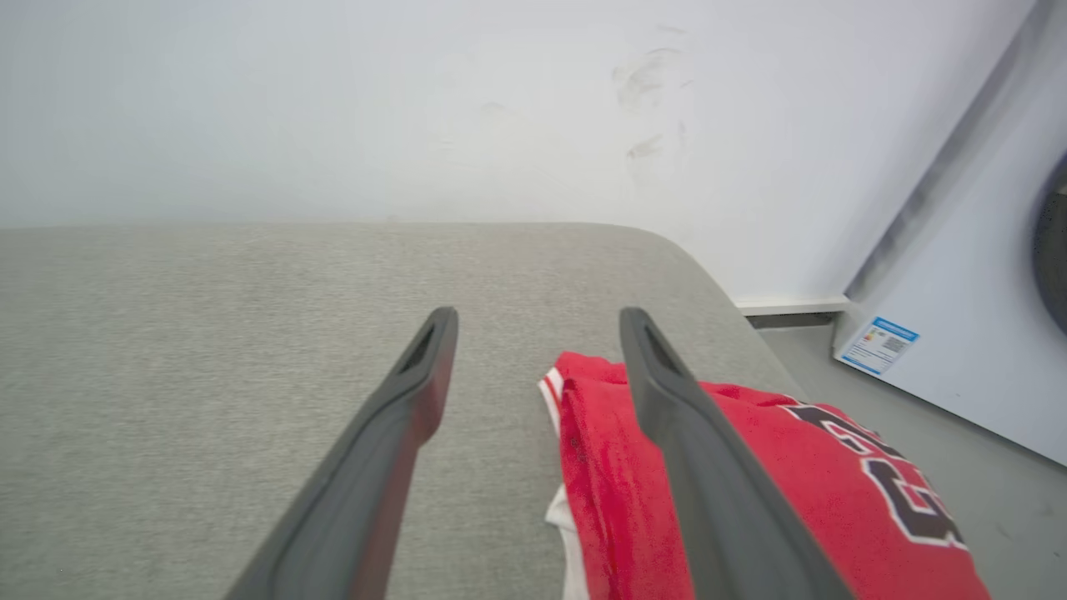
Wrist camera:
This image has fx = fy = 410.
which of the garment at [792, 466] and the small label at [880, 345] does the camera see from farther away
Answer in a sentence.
The more distant is the small label.
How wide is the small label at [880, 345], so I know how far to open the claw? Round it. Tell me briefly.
roughly 11 centimetres
